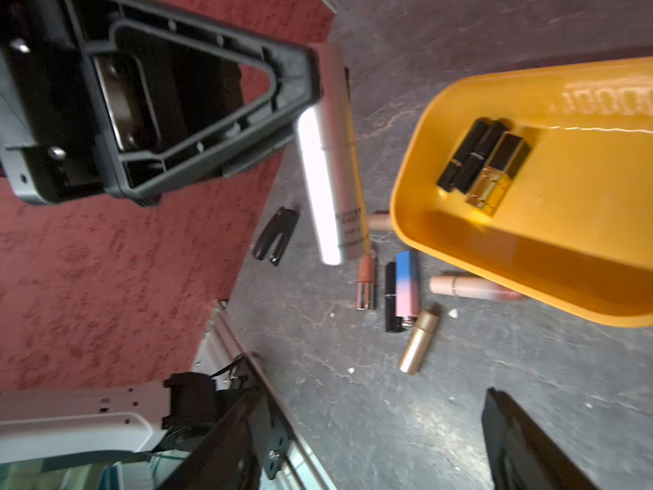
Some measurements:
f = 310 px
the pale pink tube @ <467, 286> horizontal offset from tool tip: Right: 0.091m.
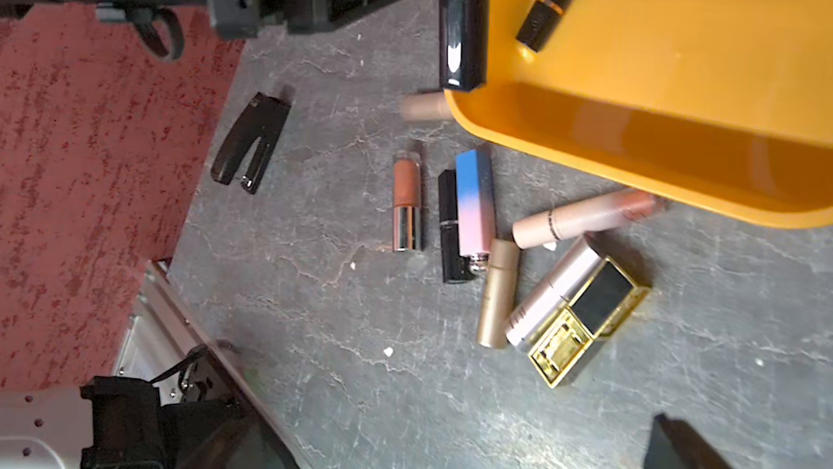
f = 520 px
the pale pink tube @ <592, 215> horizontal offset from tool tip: Right: 0.084m.
